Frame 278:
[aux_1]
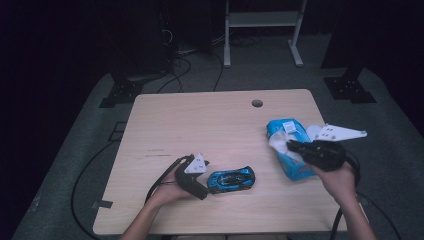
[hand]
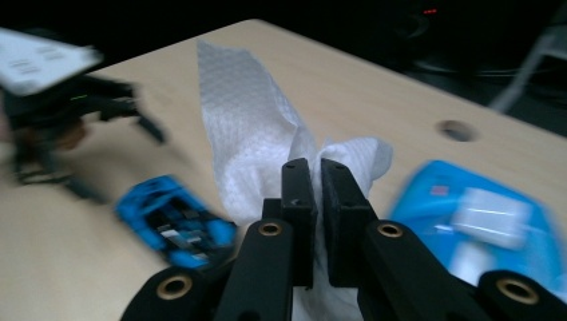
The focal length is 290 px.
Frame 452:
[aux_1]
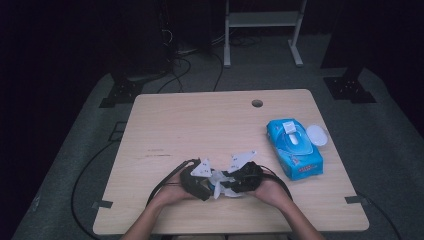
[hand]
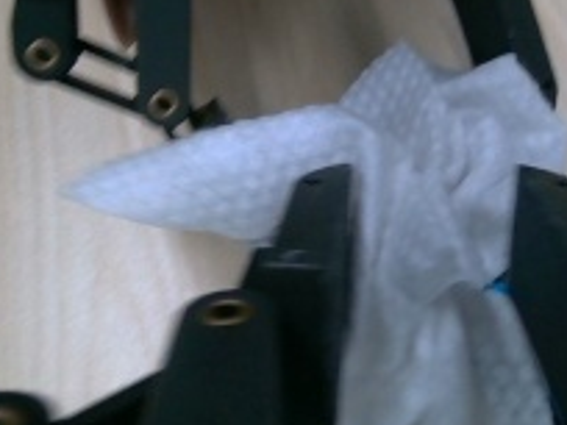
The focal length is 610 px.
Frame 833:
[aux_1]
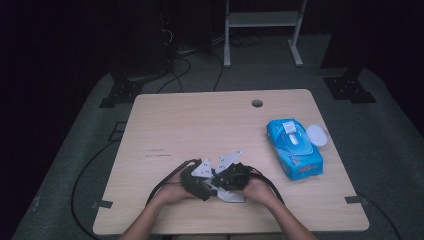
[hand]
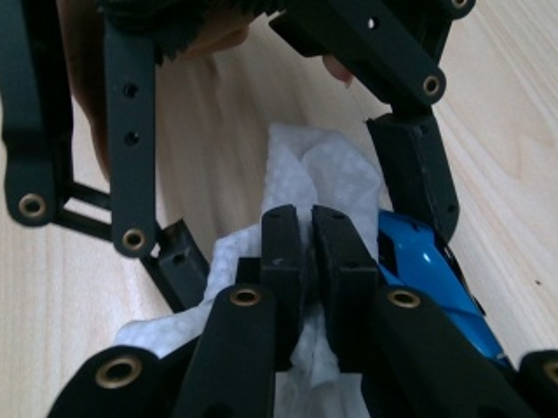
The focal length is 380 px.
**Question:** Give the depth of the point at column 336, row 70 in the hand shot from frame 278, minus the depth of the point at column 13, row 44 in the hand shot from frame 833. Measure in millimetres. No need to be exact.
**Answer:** 462 mm

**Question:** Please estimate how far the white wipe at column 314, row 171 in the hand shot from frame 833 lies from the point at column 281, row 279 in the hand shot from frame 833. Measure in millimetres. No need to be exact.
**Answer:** Approx. 41 mm

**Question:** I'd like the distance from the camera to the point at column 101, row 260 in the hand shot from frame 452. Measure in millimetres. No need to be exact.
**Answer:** Approx. 162 mm

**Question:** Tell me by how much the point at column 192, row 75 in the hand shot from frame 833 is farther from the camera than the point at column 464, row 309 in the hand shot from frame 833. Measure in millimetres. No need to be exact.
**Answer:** Approx. 67 mm

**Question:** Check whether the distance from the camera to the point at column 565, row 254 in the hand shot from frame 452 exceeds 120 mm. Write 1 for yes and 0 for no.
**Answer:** 0

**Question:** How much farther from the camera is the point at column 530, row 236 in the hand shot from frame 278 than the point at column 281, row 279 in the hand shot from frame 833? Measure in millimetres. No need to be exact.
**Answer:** 141 mm

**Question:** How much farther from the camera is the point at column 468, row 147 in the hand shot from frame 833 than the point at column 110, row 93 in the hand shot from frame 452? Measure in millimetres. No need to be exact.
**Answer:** 35 mm

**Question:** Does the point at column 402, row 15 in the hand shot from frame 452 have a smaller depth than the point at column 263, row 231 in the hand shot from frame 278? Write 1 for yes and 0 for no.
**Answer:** 0

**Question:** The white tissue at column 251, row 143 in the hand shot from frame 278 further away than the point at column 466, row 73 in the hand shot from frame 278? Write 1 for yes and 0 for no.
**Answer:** 0

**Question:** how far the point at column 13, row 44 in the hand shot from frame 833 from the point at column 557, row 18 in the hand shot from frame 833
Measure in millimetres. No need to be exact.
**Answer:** Approx. 234 mm

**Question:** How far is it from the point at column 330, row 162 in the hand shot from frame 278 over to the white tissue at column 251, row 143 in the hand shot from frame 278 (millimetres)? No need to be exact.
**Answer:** Approx. 50 mm

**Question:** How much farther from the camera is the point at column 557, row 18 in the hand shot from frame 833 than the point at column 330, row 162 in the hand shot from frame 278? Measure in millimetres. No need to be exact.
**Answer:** 96 mm

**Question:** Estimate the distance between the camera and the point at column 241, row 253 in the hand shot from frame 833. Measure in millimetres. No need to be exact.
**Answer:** Approx. 87 mm

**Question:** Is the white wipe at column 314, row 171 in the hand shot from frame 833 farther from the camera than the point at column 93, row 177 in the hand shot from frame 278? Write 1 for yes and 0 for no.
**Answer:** 0

